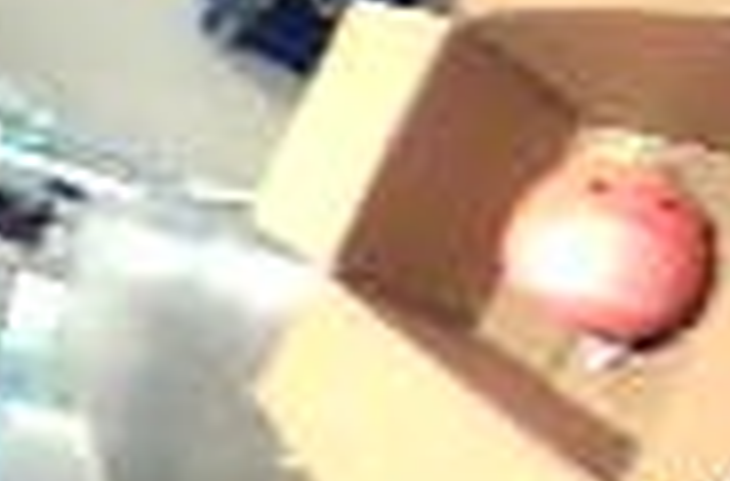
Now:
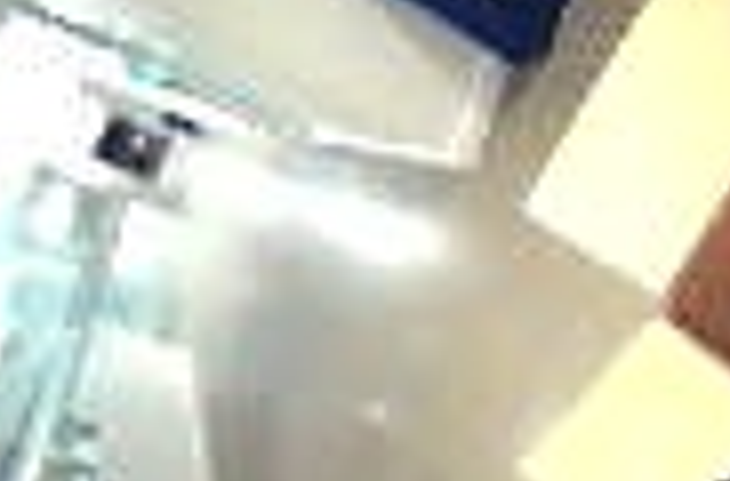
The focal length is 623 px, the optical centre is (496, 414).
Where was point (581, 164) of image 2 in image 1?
[302, 175]
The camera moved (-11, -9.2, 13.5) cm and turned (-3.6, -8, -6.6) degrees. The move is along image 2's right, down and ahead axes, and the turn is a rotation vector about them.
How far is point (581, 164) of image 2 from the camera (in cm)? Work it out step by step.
In image 1: (302, 175)
Lens distortion: too large to triangulate
Estimated depth ≈ 32.3 cm
